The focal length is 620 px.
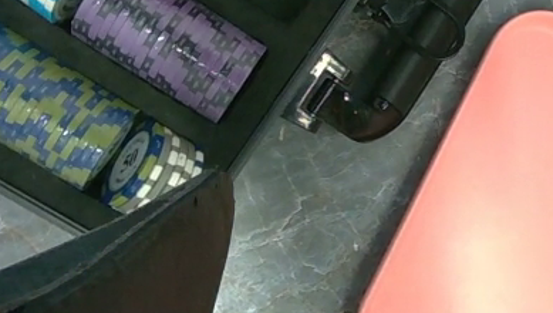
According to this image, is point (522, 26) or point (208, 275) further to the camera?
point (522, 26)

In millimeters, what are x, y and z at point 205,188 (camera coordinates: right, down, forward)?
(-14, 6, 136)

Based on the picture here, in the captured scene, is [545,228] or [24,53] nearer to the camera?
[24,53]

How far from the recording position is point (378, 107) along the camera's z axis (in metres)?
0.305

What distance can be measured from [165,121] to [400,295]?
0.510 ft

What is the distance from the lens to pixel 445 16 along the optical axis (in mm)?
301

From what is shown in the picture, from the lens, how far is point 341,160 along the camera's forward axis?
1.081 ft

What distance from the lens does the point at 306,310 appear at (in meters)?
0.336

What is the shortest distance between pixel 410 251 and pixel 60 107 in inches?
7.23

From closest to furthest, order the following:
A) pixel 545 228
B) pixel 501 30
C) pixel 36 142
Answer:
pixel 36 142, pixel 501 30, pixel 545 228

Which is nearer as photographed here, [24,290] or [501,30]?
[24,290]

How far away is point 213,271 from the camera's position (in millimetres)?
143

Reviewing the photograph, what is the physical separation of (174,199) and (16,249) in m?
0.229

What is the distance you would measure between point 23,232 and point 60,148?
87 mm

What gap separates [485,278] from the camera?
0.335 metres

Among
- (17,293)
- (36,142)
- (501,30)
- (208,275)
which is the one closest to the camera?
(17,293)

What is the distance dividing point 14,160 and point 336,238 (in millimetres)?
153

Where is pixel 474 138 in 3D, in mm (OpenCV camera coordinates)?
(109, -9, 327)

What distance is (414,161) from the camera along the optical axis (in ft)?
1.085

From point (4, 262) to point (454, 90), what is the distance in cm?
23.8

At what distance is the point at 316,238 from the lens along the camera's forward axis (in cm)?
33.3

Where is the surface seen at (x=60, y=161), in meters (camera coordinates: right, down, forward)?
(-0.081, 0.001, 0.262)

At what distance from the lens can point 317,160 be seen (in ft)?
1.080
